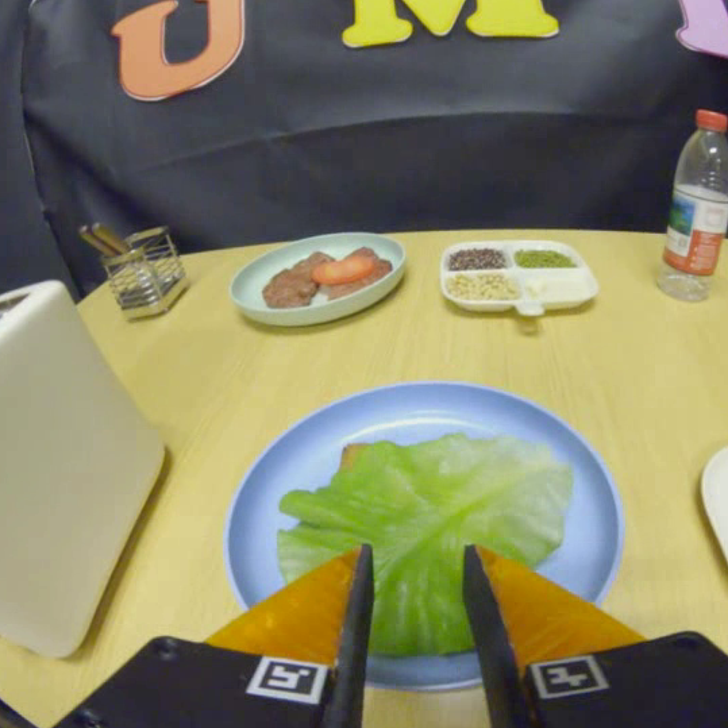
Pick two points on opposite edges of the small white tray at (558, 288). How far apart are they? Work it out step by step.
Actual size ≈ 16.9 cm
Edge pixels: (439, 277), (593, 277)
Size in pixels = 593 − 439 = 154 px
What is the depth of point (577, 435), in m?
0.238
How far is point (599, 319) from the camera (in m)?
0.397
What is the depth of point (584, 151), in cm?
62.6
